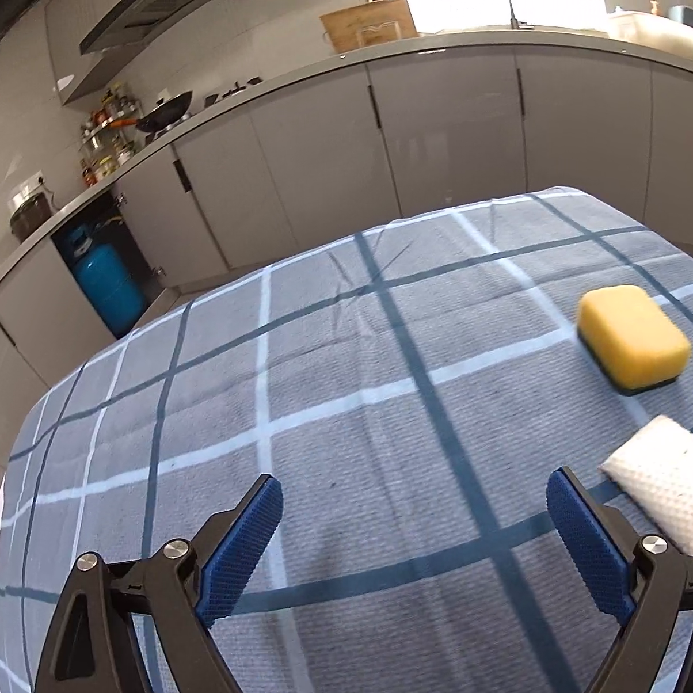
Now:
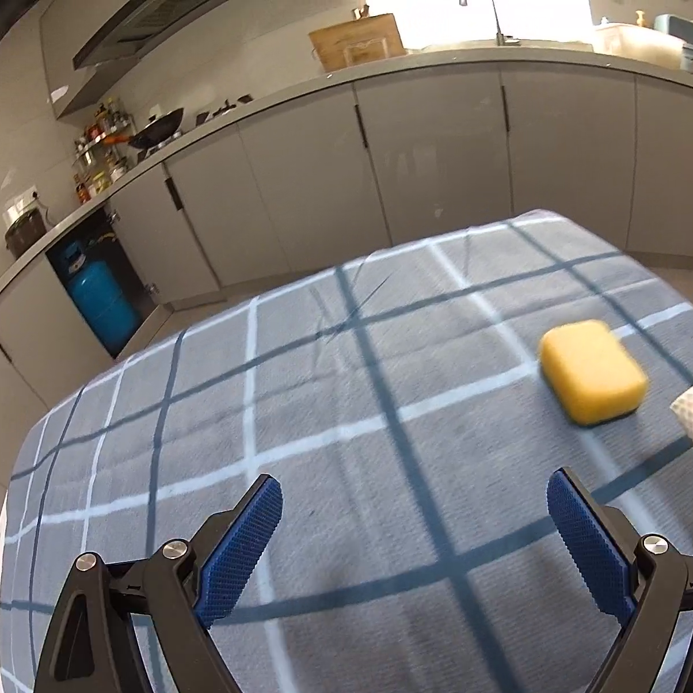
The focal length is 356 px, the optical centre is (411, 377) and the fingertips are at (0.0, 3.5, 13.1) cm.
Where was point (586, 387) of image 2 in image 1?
[630, 350]
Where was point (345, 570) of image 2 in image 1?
[372, 549]
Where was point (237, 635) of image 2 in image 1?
[244, 626]
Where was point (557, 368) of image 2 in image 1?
[598, 330]
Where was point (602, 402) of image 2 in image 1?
[647, 366]
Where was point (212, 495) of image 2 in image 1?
[219, 469]
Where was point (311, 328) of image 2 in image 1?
[330, 292]
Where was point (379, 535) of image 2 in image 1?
[410, 508]
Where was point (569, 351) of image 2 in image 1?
[610, 314]
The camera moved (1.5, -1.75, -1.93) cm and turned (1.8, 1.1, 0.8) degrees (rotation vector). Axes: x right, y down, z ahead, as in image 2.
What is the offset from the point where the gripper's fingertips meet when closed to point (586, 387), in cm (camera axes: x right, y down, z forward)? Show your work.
In image 1: (630, 350)
Lens distortion: too large to triangulate
Depth ≈ 18.7 cm
Right of the camera ≈ 10.1 cm
Down from the camera ≈ 0.5 cm
From the fingertips = (right, down, depth) - fingertips = (10.1, 0.5, 18.7) - (0.0, 3.5, 13.1) = (10.1, -3.0, 5.6) cm
If I closed now, would that point be between the fingertips? no
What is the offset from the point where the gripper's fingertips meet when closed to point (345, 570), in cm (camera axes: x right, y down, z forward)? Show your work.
In image 1: (372, 549)
Lens distortion: too large to triangulate
Depth ≈ 16.7 cm
Right of the camera ≈ -3.5 cm
Down from the camera ≈ 10.2 cm
From the fingertips = (right, down, depth) - fingertips = (-3.5, 10.2, 16.7) - (0.0, 3.5, 13.1) = (-3.5, 6.7, 3.6) cm
If I closed now, would that point be between the fingertips? no
